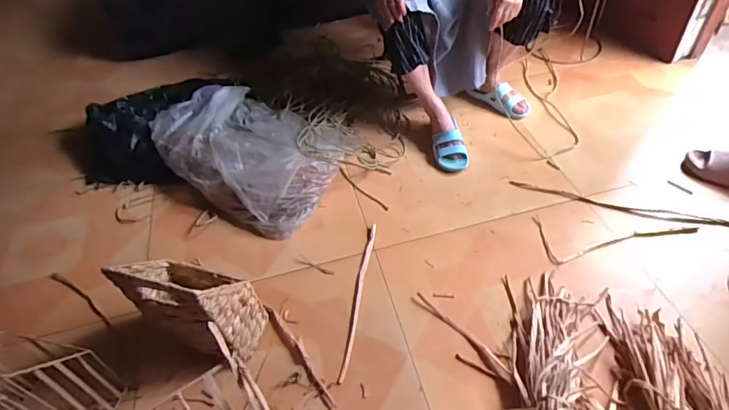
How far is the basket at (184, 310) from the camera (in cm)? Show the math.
Edge pixels: (101, 271), (267, 321)
Actual span: about 36.1 cm
Span in the image = sqrt((267 - 101)^2 + (321 - 271)^2) = 173 px
Focal length: about 460 px
Depth = focal length * actual span / span in the image = 460 * 36.1 / 173 = 96.0 cm
